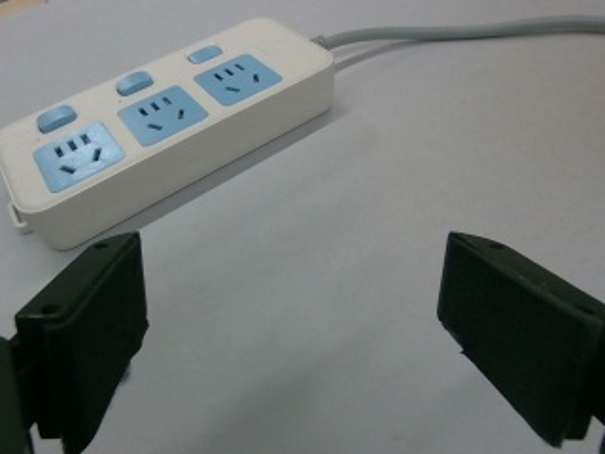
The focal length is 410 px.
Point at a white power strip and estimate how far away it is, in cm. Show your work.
Location: (95, 156)
Edge pixels: (11, 198), (332, 55)
Size in the image = √((332 − 11)² + (198 − 55)²) = 351 px
Real size ≈ 16.5 cm
Depth = focal length × real size ÷ size in the image = 410 × 16.5 ÷ 351 = 19.3 cm
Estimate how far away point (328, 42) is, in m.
0.245
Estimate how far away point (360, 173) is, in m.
0.202
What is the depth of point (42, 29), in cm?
32.6
